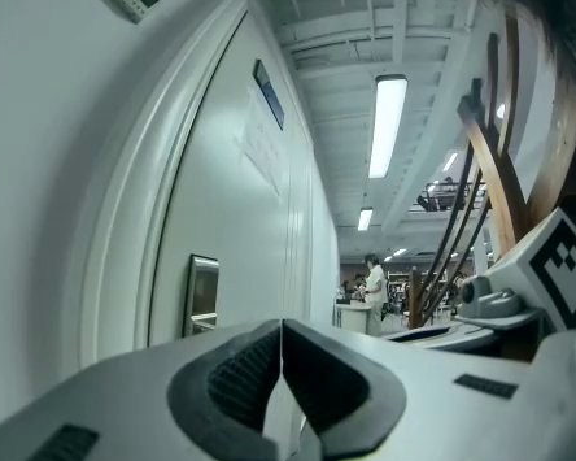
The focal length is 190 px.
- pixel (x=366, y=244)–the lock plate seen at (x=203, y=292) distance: 3.8 m.
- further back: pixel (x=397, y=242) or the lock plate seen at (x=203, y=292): Pixel (x=397, y=242).
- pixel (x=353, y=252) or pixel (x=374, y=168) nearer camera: Pixel (x=374, y=168).
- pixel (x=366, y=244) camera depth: 3.7 m.
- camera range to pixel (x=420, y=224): 3.2 m.
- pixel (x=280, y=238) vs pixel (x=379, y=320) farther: Pixel (x=379, y=320).
